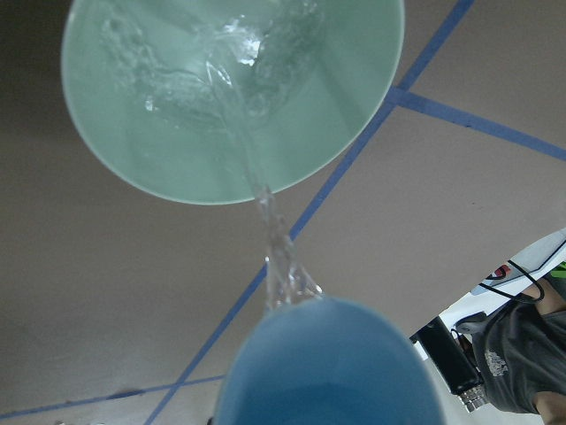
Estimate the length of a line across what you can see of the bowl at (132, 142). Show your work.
Real size ≈ 11.9 cm
Edge pixels: (66, 102), (381, 102)
Size in the image = 381 - 66 = 315 px
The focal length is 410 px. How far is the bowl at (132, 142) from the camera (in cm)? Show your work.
Distance = focal length * real size / size in the image = 410 * 11.9 / 315 = 15.5 cm
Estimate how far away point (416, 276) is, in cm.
47.1
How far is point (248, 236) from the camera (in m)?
0.29
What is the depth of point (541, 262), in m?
0.89
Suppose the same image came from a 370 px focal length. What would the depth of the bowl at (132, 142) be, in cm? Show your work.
Distance = focal length * real size / size in the image = 370 * 11.9 / 315 = 14.0 cm
